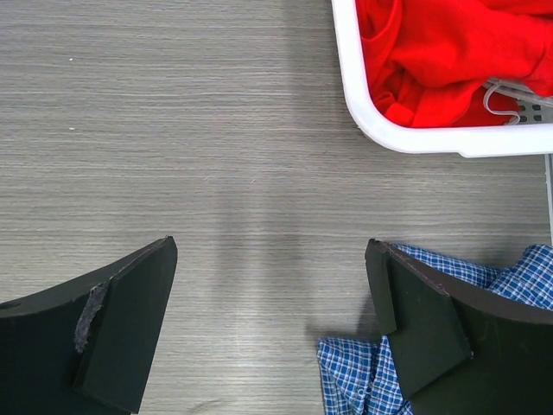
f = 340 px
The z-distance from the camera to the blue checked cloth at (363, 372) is 0.233 metres.
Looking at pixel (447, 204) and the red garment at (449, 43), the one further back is pixel (447, 204).
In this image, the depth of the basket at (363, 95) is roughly 0.188 metres.
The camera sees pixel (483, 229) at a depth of 0.286 metres.
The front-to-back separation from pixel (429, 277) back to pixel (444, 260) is 0.170 metres.
